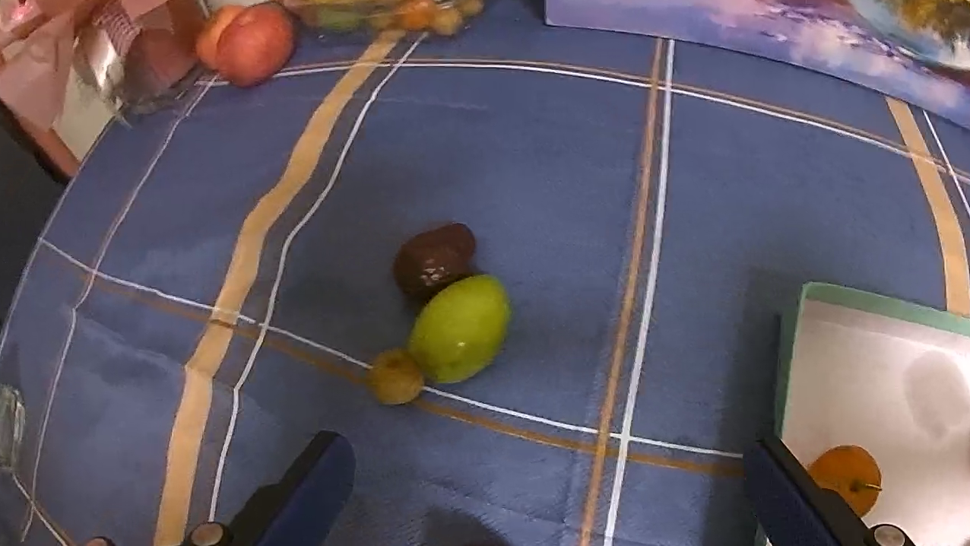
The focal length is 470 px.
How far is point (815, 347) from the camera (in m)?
0.200
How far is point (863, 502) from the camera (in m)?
0.144
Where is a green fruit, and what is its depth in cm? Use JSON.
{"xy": [458, 334], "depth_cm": 18.6}
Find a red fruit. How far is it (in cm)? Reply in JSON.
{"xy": [255, 46], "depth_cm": 29.5}
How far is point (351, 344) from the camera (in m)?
0.217
